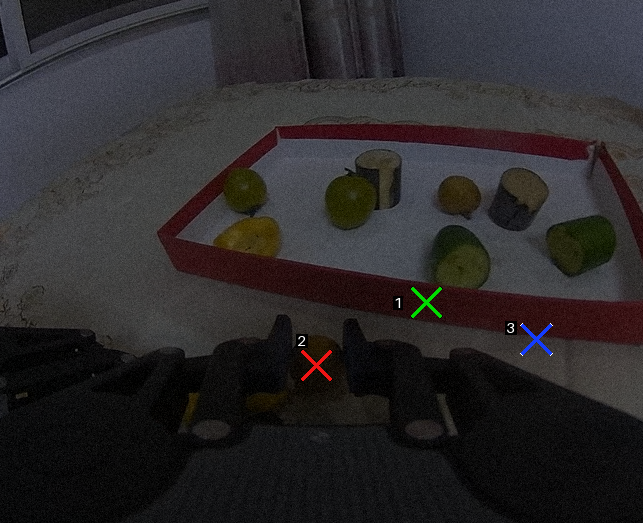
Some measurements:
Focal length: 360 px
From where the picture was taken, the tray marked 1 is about 0.167 m away.
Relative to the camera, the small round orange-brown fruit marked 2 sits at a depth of 0.134 m.
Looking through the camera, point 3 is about 0.160 m away.
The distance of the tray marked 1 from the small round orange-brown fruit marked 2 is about 0.065 m.
